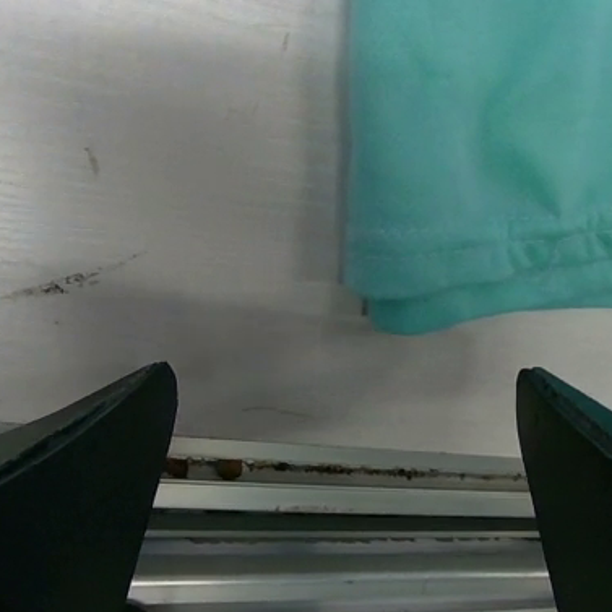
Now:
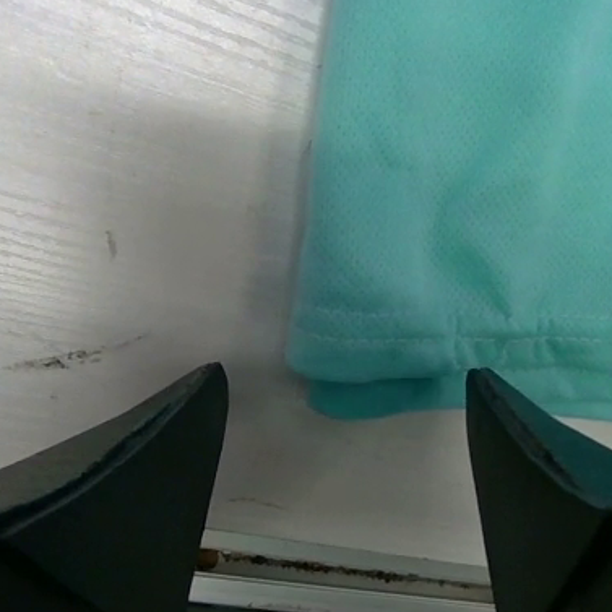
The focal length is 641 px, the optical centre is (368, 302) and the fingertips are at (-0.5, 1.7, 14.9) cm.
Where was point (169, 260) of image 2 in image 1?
[155, 173]
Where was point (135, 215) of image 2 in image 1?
[113, 127]
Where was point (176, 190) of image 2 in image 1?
[152, 99]
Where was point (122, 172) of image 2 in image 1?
[93, 84]
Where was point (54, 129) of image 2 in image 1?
[14, 42]
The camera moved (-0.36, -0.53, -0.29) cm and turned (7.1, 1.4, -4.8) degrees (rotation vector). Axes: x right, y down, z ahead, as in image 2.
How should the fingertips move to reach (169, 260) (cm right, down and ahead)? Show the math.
Same point in image 1: (155, 173)
Lens distortion: small
With the camera's turn undone = (155, 173) rotated by (-7.1, -1.4, 4.8) degrees = (150, 236)
Shift in y = 236 - 260 = -24 px
Pixels from centre = 236 - 302 = -66 px
Depth = (focal length · move down - pixels from centre · move ahead) / shift = (641 · (-0.53) - (-66) · (-0.29)) / (-24) = (-339.73 - 19.14) / (-24) = -358.87 / (-24) = 15.0 cm
Right of the camera = (x - centre x) · depth / focal length = (169 - 368) · 15.0 / 641 = -4.7 cm
Down from the camera = (y - centre y) · depth / focal length = (260 - 302) · 15.0 / 641 = -1.0 cm
Offset = (right, down, depth) - fingertips = (-4.7, -1.0, 15.0) - (-0.5, 1.7, 14.9) = (-4.2, -2.7, 0.1) cm
Between the fingers? no
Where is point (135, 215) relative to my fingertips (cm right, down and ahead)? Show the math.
Same point in image 1: (113, 127)
Lens distortion: small
With the camera's turn undone = (113, 127) rotated by (-7.1, -1.4, 4.8) degrees = (114, 188)
Shift in y = 188 - 215 = -27 px
Pixels from centre = 188 - 302 = -114 px
Depth = (focal length · move down - pixels from centre · move ahead) / shift = (641 · (-0.53) - (-114) · (-0.29)) / (-27) = (-339.73 - 33.06) / (-27) = -372.79 / (-27) = 13.8 cm
Right of the camera = (x - centre x) · depth / focal length = (135 - 368) · 13.8 / 641 = -5.0 cm
Down from the camera = (y - centre y) · depth / focal length = (215 - 302) · 13.8 / 641 = -1.9 cm
Offset = (right, down, depth) - fingertips = (-5.0, -1.9, 13.8) - (-0.5, 1.7, 14.9) = (-4.5, -3.6, -1.1) cm
Between the fingers? no
